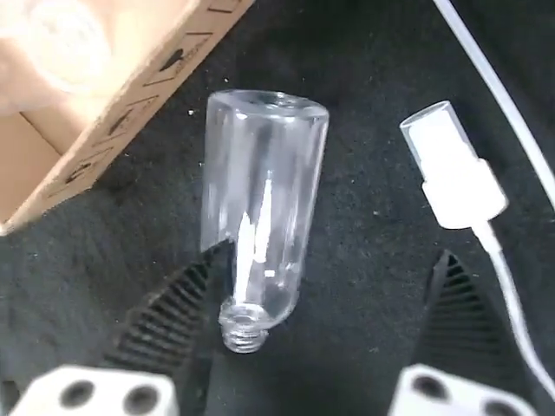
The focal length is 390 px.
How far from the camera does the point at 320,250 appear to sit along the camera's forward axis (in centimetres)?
17.9

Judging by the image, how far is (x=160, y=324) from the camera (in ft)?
0.31

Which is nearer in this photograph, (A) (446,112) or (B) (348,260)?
(A) (446,112)

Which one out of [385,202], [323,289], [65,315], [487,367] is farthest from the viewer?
[65,315]

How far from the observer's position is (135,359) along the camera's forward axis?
0.09 m

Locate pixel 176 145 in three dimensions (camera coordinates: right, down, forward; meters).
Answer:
(-0.043, -0.026, 0.177)

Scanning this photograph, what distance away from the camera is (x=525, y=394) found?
0.07m

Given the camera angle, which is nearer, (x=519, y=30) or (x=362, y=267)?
(x=519, y=30)

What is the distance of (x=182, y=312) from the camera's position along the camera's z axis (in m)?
0.10

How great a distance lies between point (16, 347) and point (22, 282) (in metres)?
0.06

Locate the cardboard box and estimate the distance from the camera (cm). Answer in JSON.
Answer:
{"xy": [131, 96], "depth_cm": 12.5}

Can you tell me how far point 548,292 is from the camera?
0.16 meters

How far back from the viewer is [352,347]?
0.20m

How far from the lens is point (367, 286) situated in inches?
7.08

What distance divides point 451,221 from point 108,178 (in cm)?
15.5

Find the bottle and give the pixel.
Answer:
(264,217)

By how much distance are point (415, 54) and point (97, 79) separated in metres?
0.13

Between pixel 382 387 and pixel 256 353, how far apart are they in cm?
6.7

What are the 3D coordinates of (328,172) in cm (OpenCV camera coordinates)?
(2.3, -1.2, 16.4)
